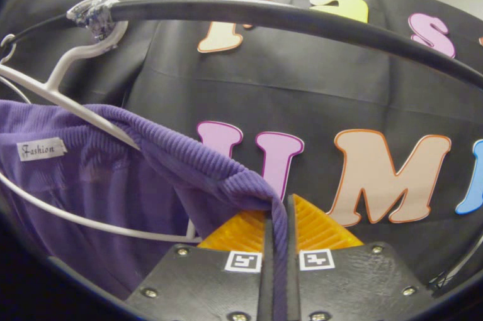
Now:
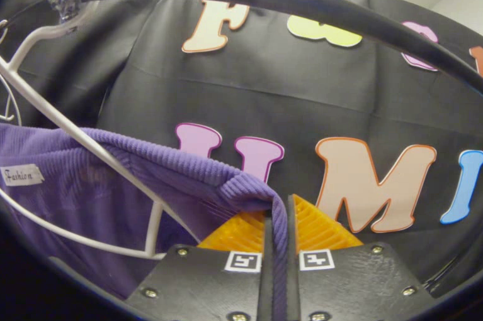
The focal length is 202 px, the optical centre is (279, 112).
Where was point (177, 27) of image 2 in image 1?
[191, 28]
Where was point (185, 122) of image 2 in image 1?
[206, 121]
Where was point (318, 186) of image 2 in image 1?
[338, 177]
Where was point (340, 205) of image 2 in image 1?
[359, 196]
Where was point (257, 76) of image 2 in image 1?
[274, 73]
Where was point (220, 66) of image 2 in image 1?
[237, 64]
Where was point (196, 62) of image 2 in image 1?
[212, 61]
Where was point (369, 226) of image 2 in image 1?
[387, 216]
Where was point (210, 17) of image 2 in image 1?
hidden
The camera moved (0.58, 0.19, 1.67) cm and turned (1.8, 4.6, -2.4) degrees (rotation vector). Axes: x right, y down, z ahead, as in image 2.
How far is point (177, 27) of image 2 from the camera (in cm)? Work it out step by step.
Match in image 1: (191, 28)
Lens distortion: too large to triangulate
Depth by eye ~ 62.5 cm
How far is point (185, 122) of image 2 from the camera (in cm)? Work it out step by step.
Match in image 1: (206, 121)
Lens distortion: too large to triangulate
Depth by eye ~ 50.8 cm
